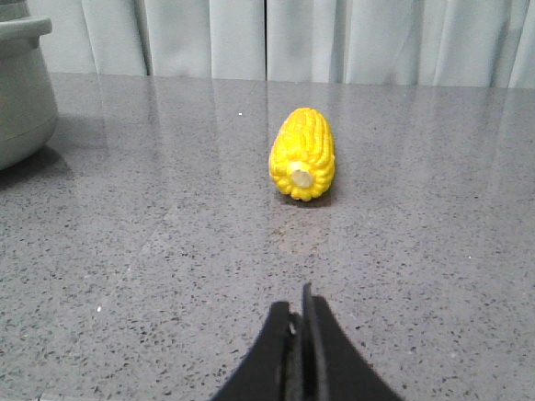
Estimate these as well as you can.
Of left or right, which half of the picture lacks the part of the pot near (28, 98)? right
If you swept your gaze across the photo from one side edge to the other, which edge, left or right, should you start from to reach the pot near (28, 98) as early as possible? left
